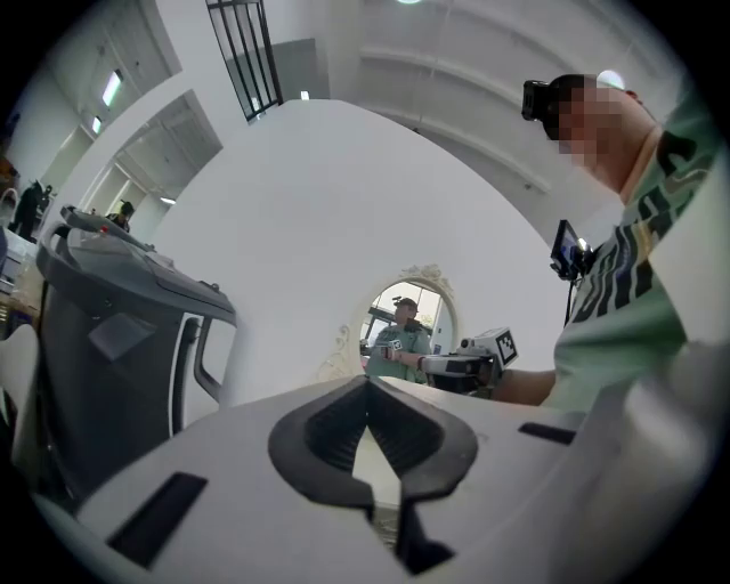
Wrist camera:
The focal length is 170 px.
- Give the 3D distance separating pixel (282, 325) and pixel (446, 310). Spell it out.
- Eighty-two centimetres
- Which object lies further away from the lens, pixel (488, 172) or pixel (282, 325)?
- Pixel (488, 172)
- How far into the scene is pixel (427, 322), counting from the camera? Spell it out.
- Eighty-two centimetres
- How far apart are pixel (229, 210) and pixel (212, 278) in real space, point to point? Spell it out.
- Fifty-three centimetres
- Who's farther from the camera here, pixel (229, 210) or pixel (446, 310)?
- Pixel (229, 210)
